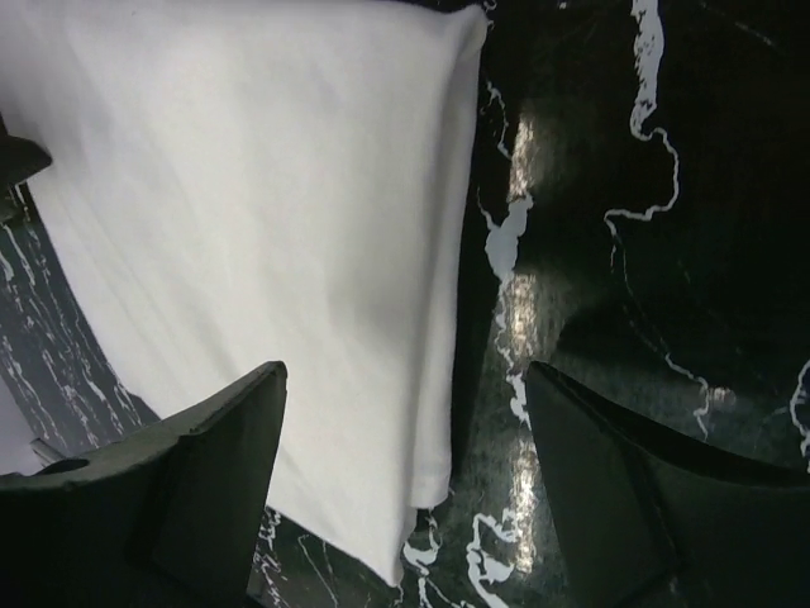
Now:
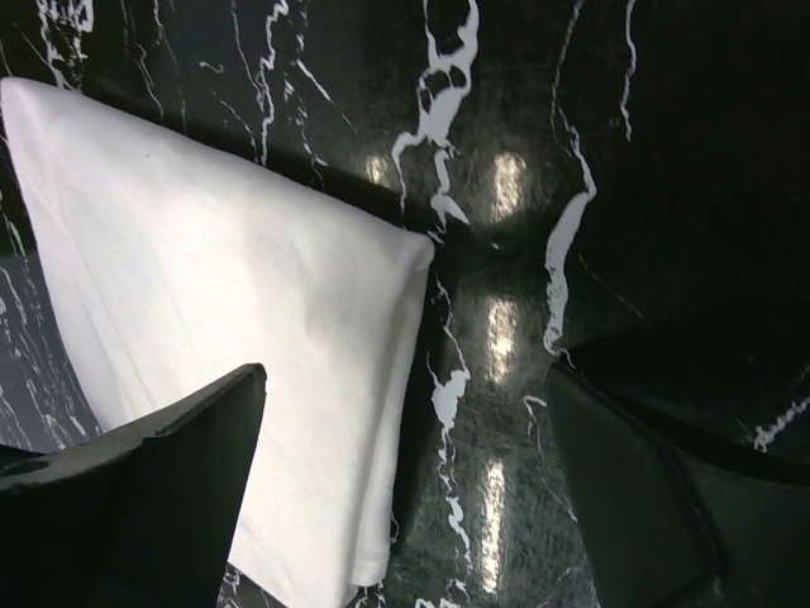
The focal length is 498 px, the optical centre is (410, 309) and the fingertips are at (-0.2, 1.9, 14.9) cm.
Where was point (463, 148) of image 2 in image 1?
out of view
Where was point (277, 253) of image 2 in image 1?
[294, 80]
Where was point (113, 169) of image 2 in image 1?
[100, 41]
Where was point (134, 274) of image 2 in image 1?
[138, 174]
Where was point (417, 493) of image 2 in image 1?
[475, 381]
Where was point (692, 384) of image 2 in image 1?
out of view
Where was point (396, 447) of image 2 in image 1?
[454, 314]
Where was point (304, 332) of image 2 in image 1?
[335, 176]
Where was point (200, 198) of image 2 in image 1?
[197, 38]
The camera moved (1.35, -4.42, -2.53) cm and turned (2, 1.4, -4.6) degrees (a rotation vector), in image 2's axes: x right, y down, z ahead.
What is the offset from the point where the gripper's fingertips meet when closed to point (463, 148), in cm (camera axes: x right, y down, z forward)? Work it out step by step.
Match in image 1: out of view, so can't triangulate
Depth by eye ≈ 14.1 cm
Right of the camera = (x - centre x) · depth / focal length = (463 - 410) · 14.1 / 498 = 1.5 cm
Down from the camera = (y - centre y) · depth / focal length = (148 - 309) · 14.1 / 498 = -4.6 cm
Offset = (right, down, depth) - fingertips = (1.5, -4.6, 14.1) - (-0.2, 1.9, 14.9) = (1.7, -6.5, -0.8) cm
Between the fingers? no
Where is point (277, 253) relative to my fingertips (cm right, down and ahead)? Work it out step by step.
Match in image 1: (294, 80)
Lens distortion: small
With the camera's turn undone = (294, 80) rotated by (-2, -1.4, 4.6) degrees = (301, 91)
Parallax in y = 91 - 253 = -162 px
Pixels from centre = 91 - 309 = -218 px
Depth = (focal length · move down - pixels from centre · move ahead) / parallax = (498 · (-4.42) - (-218) · (-2.53)) / (-162) = (-2201.16 - 551.54) / (-162) = -2752.7 / (-162) = 17.0 cm
Right of the camera = (x - centre x) · depth / focal length = (277 - 410) · 17.0 / 498 = -4.5 cm
Down from the camera = (y - centre y) · depth / focal length = (253 - 309) · 17.0 / 498 = -1.9 cm
Offset = (right, down, depth) - fingertips = (-4.5, -1.9, 17.0) - (-0.2, 1.9, 14.9) = (-4.3, -3.8, 2.1) cm
Between the fingers? no
